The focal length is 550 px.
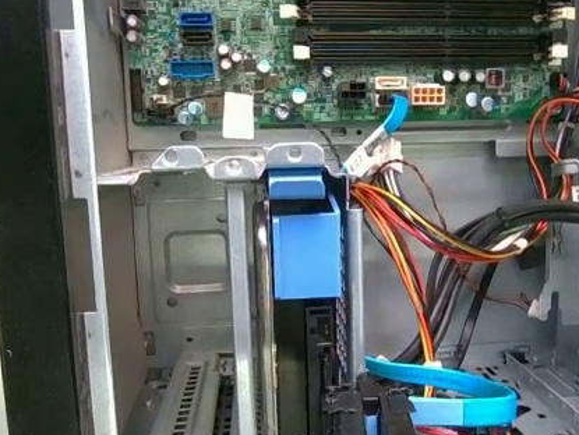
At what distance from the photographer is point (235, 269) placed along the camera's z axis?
0.18m

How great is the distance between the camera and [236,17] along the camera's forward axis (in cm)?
30.1

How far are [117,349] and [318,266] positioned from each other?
13.2cm

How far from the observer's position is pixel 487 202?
0.34 m

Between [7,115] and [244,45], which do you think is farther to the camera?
[244,45]

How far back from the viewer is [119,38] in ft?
0.96

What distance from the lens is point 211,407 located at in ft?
0.88

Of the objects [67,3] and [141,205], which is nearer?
[67,3]

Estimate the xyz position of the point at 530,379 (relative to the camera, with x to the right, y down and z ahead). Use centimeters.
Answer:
(14.1, 9.5, 31.4)

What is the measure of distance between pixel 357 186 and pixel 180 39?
0.12 m

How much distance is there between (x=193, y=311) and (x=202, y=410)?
81mm

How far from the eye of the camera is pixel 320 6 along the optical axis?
29.6cm

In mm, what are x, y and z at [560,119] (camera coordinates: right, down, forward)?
(159, -58, 312)

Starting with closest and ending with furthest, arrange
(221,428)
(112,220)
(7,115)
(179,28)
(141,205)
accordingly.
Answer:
(7,115)
(221,428)
(112,220)
(179,28)
(141,205)

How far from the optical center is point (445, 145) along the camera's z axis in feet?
1.08

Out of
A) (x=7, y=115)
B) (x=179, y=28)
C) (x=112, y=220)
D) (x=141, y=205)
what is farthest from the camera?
(x=141, y=205)

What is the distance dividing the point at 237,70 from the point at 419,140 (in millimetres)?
113

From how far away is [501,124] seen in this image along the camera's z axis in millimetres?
327

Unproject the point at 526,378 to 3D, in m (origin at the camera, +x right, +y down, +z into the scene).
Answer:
(0.141, 0.096, 0.319)

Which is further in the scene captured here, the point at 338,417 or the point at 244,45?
the point at 244,45

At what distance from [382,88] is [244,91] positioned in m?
0.08

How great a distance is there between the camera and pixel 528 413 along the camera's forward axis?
28.0cm

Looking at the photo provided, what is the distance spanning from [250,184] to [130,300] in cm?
15.8
